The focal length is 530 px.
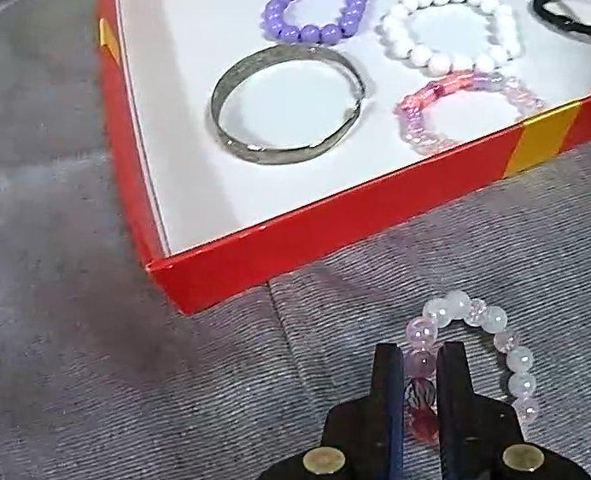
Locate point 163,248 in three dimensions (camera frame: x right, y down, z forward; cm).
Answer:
(-4.5, 0.3, 17.5)

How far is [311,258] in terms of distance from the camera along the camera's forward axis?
0.553 ft

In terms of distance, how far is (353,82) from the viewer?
20.9 cm

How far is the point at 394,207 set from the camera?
0.163 m

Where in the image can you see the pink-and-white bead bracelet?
(489, 347)

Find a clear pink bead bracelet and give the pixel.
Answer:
(468, 107)

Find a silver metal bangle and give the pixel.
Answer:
(289, 107)

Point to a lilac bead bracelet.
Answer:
[316, 7]

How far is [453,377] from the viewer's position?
10.2 centimetres

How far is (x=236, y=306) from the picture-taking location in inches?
6.55

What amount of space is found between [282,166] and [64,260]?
0.091m

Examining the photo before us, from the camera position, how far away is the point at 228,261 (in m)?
0.153

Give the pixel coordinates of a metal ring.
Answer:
(288, 155)

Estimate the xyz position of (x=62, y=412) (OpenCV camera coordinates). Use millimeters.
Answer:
(-78, 55, 153)

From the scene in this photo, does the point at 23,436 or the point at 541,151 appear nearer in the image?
the point at 23,436

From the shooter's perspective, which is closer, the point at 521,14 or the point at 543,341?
the point at 543,341

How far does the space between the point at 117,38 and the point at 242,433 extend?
0.201m

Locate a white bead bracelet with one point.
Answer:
(455, 38)

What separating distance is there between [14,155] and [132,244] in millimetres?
97

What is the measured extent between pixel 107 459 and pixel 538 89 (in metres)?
0.211

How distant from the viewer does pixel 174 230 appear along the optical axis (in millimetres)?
184

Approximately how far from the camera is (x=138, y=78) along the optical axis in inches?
9.34

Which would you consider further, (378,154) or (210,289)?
(378,154)
